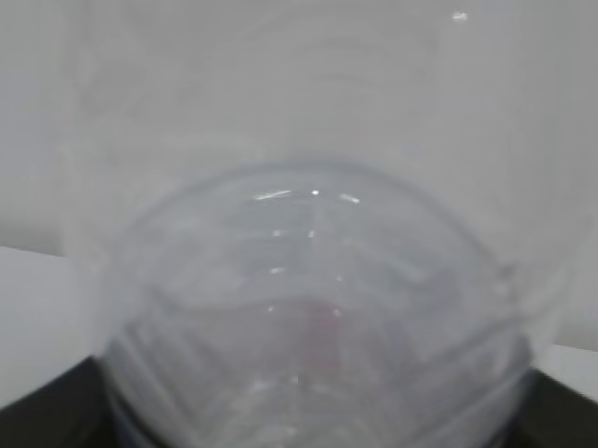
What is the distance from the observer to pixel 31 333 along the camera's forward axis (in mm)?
205

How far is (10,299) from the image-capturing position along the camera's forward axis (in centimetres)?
21.9

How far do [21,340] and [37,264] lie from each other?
2.01 inches

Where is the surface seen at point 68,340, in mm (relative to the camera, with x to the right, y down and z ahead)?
(-97, 49, 203)

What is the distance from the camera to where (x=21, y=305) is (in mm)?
217

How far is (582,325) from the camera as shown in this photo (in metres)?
0.23

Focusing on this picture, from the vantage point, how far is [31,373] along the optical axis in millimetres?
189

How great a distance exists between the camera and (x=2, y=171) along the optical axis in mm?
235

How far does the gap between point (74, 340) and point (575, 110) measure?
0.23 m

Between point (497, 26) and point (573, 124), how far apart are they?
54 mm

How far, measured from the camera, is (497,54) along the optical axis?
0.20 meters

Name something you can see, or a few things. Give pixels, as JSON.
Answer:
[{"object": "bottle", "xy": [308, 279]}]

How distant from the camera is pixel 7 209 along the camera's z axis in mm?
250

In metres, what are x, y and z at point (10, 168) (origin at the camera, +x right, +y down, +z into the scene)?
(-0.143, -0.028, 0.235)
